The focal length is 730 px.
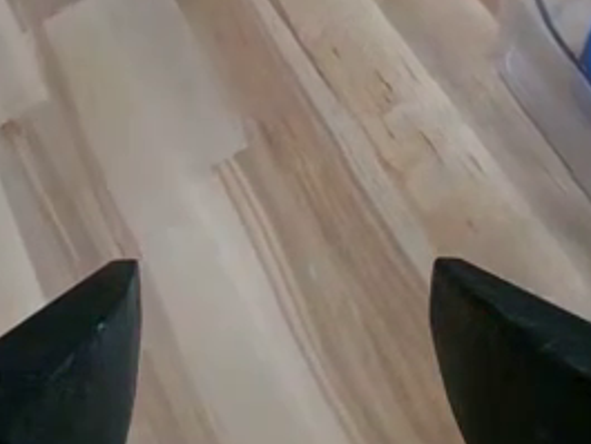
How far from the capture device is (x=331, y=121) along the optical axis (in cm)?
36.4

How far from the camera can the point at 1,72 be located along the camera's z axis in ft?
1.306

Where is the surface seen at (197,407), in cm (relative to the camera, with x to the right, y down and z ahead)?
(-4.5, 8.3, 33.1)

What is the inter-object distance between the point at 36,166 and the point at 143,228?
0.073 m

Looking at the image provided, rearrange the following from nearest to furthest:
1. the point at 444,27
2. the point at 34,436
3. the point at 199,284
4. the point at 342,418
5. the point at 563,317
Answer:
1. the point at 34,436
2. the point at 563,317
3. the point at 342,418
4. the point at 199,284
5. the point at 444,27

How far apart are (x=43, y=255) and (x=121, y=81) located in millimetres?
103

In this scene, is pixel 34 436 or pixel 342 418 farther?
pixel 342 418

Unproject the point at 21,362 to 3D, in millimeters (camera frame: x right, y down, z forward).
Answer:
(-28, 14, 71)

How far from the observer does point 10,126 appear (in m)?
0.387

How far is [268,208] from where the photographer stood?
1.164 ft

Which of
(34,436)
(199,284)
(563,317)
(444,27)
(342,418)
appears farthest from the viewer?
(444,27)

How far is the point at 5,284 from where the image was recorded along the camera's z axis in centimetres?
35.9

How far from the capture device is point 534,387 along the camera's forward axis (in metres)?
0.082

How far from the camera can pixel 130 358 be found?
97mm

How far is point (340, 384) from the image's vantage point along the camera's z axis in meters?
0.327

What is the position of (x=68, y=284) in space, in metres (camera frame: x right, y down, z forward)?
(-0.114, 0.031, 0.355)

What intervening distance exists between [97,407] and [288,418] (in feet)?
0.832

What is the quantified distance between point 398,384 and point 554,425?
251mm

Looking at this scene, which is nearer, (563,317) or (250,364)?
(563,317)

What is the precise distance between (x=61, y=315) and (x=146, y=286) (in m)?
0.272

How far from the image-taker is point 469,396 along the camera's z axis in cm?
9.8

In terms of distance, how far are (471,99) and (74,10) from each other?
229mm

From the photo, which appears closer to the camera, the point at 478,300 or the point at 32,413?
the point at 32,413
